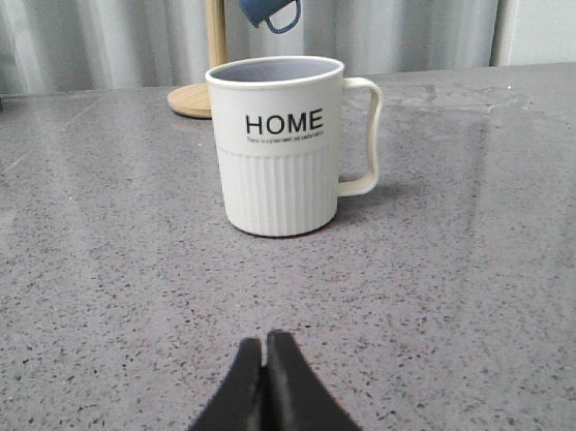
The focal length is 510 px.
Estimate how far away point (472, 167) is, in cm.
40.4
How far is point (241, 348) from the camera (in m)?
0.104
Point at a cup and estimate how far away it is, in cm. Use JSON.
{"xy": [284, 145], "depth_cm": 29.0}
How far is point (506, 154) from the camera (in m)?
0.424
